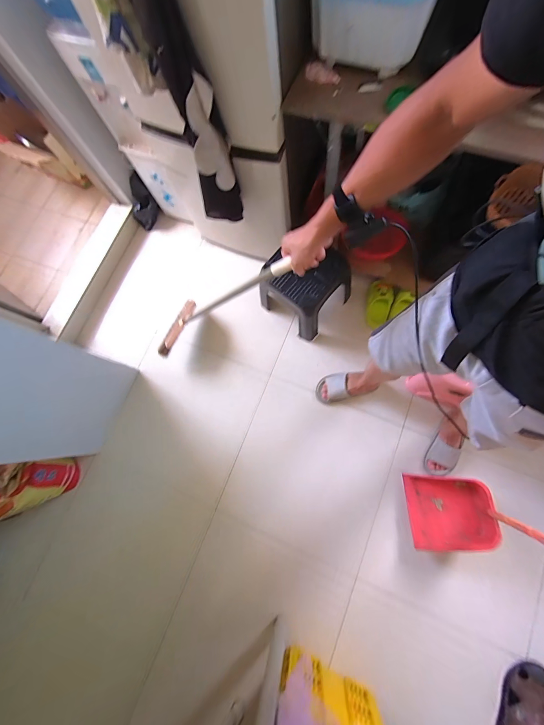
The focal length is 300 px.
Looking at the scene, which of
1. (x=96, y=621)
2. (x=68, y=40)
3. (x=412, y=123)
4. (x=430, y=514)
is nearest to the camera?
(x=412, y=123)

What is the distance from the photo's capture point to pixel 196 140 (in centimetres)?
77.3

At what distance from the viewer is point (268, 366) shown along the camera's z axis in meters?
1.421

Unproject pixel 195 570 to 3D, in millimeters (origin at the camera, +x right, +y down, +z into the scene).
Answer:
(-307, 842, 1260)

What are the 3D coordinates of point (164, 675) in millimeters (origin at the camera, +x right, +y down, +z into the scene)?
(-383, 1121, 1128)

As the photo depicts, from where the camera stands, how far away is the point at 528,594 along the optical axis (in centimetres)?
118.8

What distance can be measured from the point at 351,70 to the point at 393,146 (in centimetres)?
56.9

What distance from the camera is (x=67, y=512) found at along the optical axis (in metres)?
1.351

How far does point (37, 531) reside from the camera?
1.330 metres

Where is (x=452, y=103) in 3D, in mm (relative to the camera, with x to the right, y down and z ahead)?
(193, -277, 310)

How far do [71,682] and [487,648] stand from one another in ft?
5.072

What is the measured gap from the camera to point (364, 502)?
1.299m

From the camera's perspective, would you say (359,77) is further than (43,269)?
No

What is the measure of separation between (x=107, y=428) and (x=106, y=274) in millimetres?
769

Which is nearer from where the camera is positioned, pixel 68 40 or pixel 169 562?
pixel 68 40

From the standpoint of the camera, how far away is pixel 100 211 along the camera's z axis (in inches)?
63.88

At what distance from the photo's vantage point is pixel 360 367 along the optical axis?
1305 mm

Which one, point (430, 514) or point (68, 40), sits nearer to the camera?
point (68, 40)

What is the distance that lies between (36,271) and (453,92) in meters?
1.888

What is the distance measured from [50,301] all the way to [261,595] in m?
1.638

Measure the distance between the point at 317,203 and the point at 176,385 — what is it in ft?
3.355

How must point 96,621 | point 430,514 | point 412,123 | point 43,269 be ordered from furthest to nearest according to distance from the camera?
1. point 43,269
2. point 96,621
3. point 430,514
4. point 412,123

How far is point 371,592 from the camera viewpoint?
1.208m
